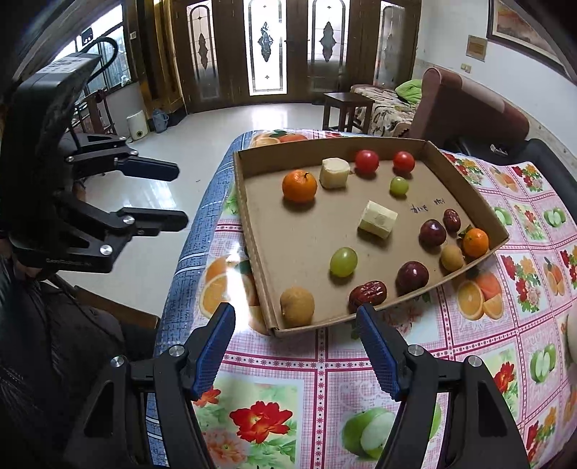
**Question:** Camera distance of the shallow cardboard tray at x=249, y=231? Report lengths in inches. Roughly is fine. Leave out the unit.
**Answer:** 7

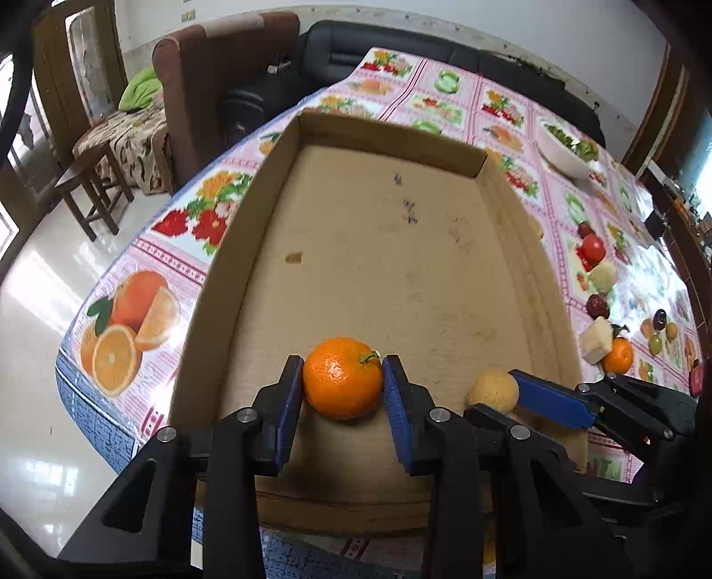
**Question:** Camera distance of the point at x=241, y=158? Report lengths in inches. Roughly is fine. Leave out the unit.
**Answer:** 9

